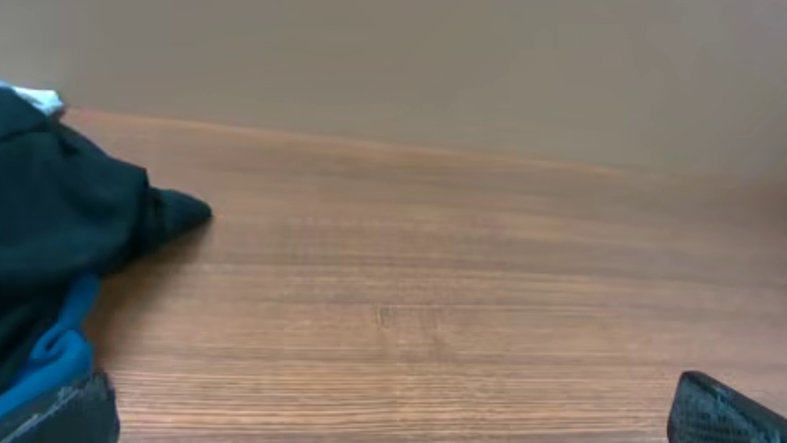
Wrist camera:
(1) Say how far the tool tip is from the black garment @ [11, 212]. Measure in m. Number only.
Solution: 0.286
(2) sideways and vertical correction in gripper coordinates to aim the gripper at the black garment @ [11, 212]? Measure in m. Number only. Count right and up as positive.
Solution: -0.202, -0.066
